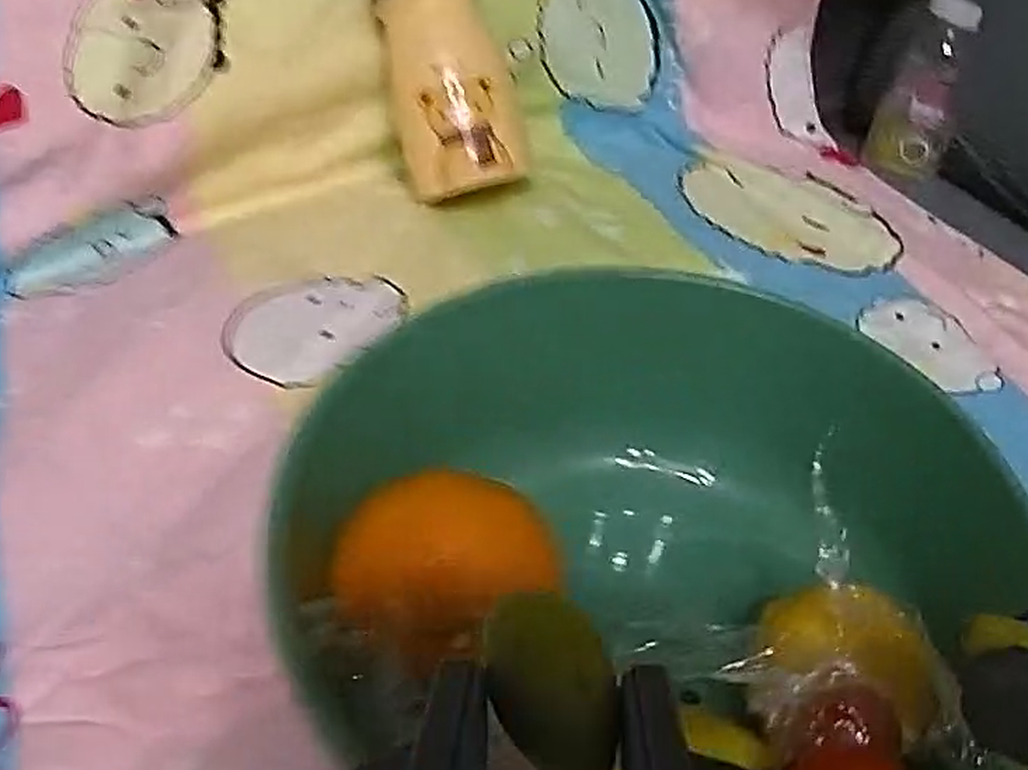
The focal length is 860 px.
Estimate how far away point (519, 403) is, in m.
0.284
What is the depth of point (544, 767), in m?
0.116
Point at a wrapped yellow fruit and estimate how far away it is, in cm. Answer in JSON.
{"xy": [844, 641], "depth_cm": 21.1}
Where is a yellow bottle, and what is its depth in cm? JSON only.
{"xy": [452, 84], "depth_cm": 42.8}
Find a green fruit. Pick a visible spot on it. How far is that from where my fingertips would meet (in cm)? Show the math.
Where the fingertips would meet: pixel (562, 698), depth ≈ 13.1 cm
Green fruit: pixel (557, 701), depth ≈ 11.5 cm
Ahead = object depth - fingertip depth = 11.5 - 13.1 = -1.6 cm
Right of the fingertips ≈ -0.1 cm
Down from the fingertips ≈ -0.4 cm
Distance = √(ahead² + right² + down²) = √((-1.6)² + (-0.1)² + (-0.4)²) = 1.7 cm
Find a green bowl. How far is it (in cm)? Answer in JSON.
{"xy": [673, 400], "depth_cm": 30.0}
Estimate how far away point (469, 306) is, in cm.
25.7
